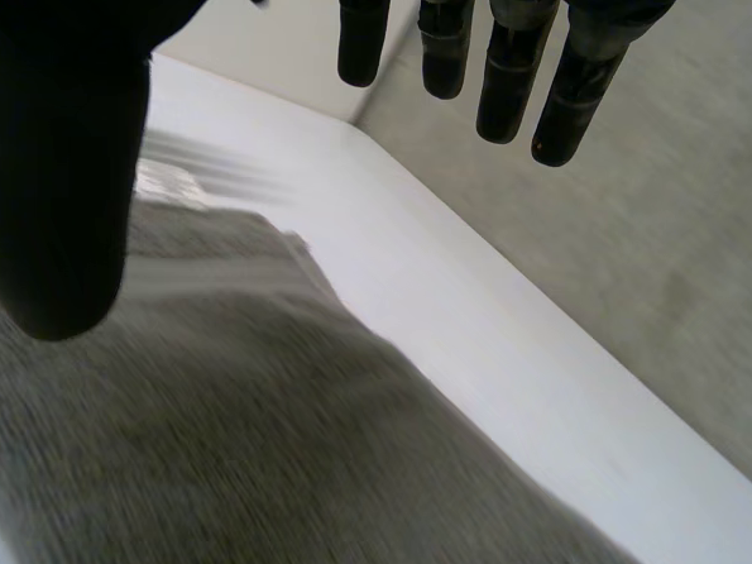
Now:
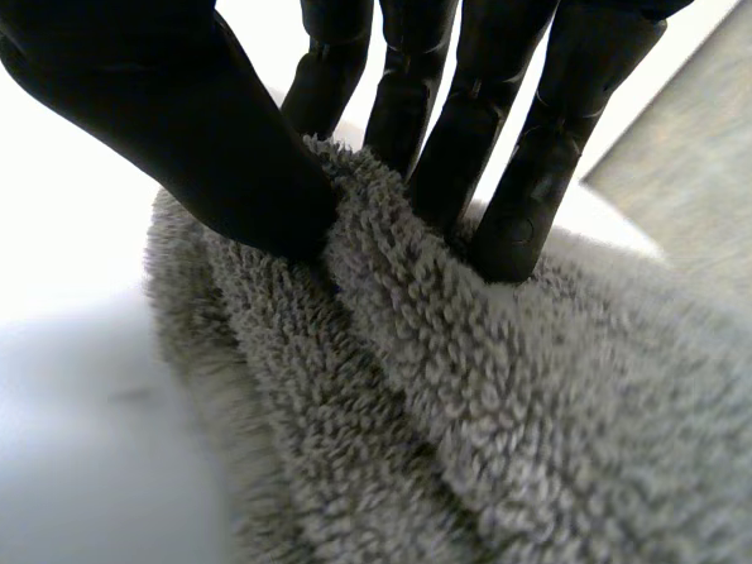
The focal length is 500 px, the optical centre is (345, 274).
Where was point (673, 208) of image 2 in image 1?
[418, 138]
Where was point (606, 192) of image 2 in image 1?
[371, 130]
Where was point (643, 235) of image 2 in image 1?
[400, 164]
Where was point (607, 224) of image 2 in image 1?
[359, 159]
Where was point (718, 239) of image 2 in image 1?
[449, 161]
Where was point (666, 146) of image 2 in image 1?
[408, 85]
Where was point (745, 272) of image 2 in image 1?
[467, 185]
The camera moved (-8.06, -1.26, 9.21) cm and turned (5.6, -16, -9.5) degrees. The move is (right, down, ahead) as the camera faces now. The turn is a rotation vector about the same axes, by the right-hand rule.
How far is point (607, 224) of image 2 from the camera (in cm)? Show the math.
Match in image 1: (359, 159)
Lens distortion: small
With the camera's turn undone = (359, 159) rotated by (-5.6, 16, 9.5) degrees = (517, 221)
Shift in x = 517 − 607 = -90 px
Pixels from centre = 517 − 345 = 172 px
Depth = (focal length × move right − pixels from centre × move ahead) ÷ shift = (500 × (-8.06) − 172 × 9.21) ÷ (-90) = (-4030 − 1584.12) ÷ (-90) = -5614.12 ÷ (-90) = 62.4 cm
